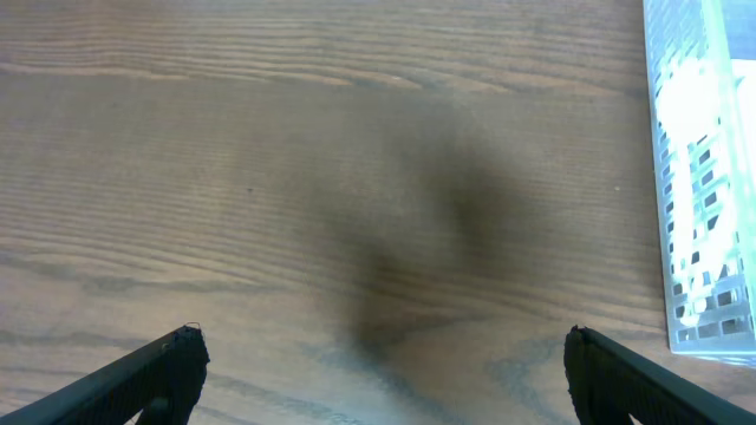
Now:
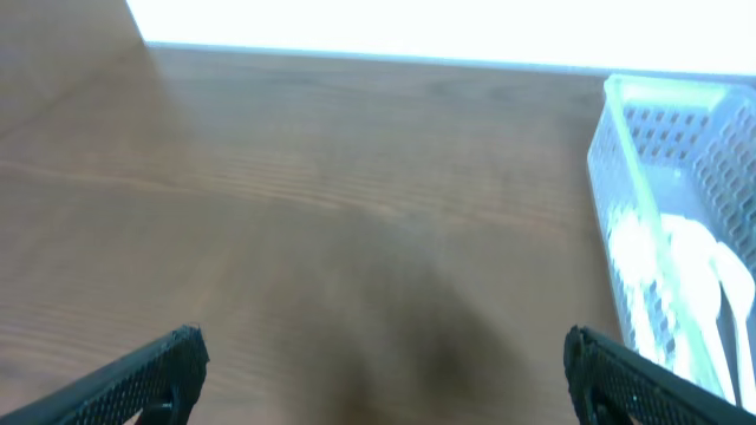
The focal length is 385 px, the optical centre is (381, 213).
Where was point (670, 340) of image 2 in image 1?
[717, 214]
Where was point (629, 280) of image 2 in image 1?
[673, 148]
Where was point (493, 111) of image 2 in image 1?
out of view
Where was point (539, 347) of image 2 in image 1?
[565, 222]
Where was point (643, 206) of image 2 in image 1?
[712, 50]
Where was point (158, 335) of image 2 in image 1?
[179, 233]
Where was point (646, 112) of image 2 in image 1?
out of view
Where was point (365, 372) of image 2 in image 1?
[385, 256]
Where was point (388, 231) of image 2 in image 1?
[401, 106]
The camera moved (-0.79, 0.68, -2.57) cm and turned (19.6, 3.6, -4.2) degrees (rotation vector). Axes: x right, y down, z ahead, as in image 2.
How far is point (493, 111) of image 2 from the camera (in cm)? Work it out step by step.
In image 1: out of view, so can't triangulate
Depth by eye ≈ 49.2 cm
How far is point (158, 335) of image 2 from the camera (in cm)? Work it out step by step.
In image 1: (179, 233)
Lens distortion: small
With the camera's turn undone = (179, 233) rotated by (-19.6, -3.6, 4.2) degrees = (124, 358)
Parallax in x = 124 - 158 = -34 px
Pixels from centre = 124 - 381 = -257 px
Depth = (focal length * move right - pixels from centre * move ahead) / parallax = (385 * (-0.79) - (-257) * (-2.57)) / (-34) = (-304.15 - 660.49) / (-34) = -964.64 / (-34) = 28.4 cm
